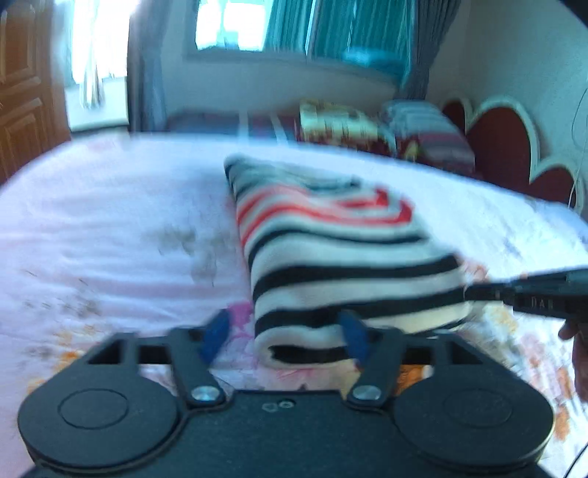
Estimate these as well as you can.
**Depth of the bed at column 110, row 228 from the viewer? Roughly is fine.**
0.3 metres

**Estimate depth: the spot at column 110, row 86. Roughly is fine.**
2.2 metres

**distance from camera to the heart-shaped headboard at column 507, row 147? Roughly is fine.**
1.2 metres

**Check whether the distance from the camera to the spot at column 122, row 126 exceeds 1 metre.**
Yep

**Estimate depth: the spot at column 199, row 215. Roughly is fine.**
0.3 metres

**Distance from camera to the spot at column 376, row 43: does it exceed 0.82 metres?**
Yep

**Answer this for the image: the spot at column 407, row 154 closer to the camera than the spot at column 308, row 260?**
Nope

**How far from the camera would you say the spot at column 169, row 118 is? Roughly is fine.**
1.5 metres

